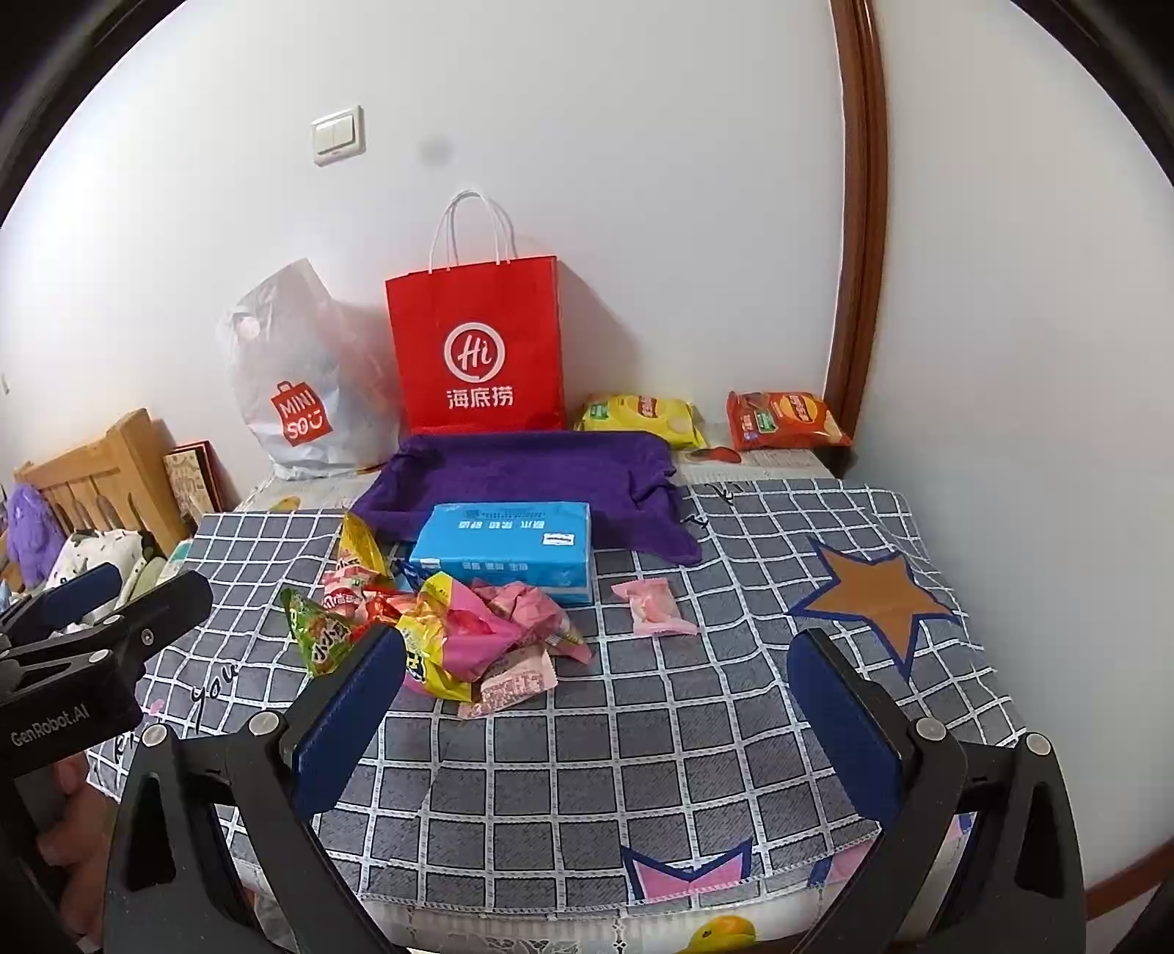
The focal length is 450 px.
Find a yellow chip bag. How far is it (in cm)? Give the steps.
Position in the image: (643, 419)
Endpoints: (585, 406), (700, 429)
Apparent span = √((700 − 585)² + (429 − 406)²) = 117 px
Physical span ≈ 17.5 cm
Distance from the camera = focal length × physical span ÷ apparent span = 450 × 17.5 ÷ 117 = 67.3 cm
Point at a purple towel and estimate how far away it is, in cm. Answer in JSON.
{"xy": [529, 470], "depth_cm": 59.6}
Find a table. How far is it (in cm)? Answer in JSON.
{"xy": [661, 734], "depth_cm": 28.0}
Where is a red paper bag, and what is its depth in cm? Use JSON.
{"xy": [478, 346], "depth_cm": 56.5}
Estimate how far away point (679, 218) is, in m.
0.563
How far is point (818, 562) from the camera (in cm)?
42.6
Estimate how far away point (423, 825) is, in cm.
21.9
